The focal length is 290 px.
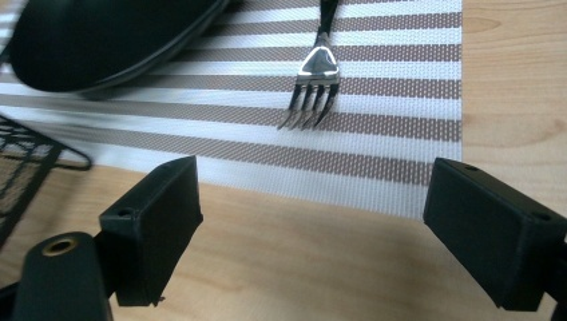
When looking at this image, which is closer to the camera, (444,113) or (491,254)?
(491,254)

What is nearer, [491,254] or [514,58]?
[491,254]

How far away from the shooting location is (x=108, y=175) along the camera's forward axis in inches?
6.98

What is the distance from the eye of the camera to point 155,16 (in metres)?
0.220

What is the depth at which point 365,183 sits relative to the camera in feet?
0.434

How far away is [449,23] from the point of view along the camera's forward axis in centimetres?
15.4

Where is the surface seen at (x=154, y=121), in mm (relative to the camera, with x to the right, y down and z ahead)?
(-82, -25, 185)

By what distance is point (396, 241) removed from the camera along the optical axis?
0.119 metres

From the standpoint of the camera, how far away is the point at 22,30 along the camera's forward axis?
0.238 meters

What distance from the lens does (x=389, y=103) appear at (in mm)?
145

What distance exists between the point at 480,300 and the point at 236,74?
6.50 inches

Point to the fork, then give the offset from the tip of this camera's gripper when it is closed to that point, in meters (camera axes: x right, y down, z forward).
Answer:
[314,87], offset (0.009, -0.046, 0.046)

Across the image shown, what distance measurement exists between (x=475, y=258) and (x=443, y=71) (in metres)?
0.102

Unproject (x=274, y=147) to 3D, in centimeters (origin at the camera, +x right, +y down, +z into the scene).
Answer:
(-0.4, -0.7, 15.3)

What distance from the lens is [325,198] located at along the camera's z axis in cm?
13.5

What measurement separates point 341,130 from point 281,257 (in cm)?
6.8
